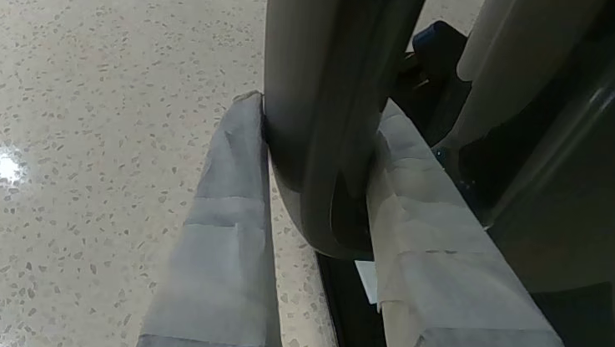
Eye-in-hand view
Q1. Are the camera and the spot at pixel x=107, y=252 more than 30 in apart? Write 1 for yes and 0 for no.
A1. 0

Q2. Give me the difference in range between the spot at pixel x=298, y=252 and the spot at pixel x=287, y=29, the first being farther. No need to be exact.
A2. 6 in.

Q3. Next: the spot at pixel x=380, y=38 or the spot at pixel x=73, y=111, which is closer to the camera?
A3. The spot at pixel x=380, y=38.

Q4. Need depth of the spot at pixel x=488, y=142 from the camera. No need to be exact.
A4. 6 in.

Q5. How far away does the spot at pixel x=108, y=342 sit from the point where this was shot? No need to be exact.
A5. 9 in.

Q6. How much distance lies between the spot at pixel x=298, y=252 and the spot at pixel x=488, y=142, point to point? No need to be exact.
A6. 6 in.

